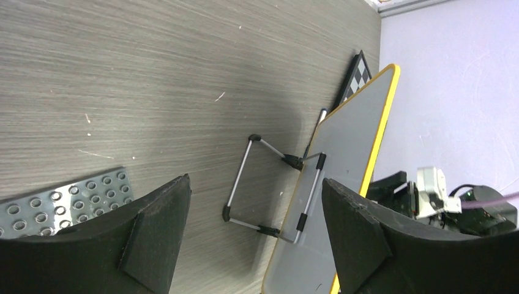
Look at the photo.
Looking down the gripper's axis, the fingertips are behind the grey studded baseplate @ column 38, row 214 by 3.3 cm.
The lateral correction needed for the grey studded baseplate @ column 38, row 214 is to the left.
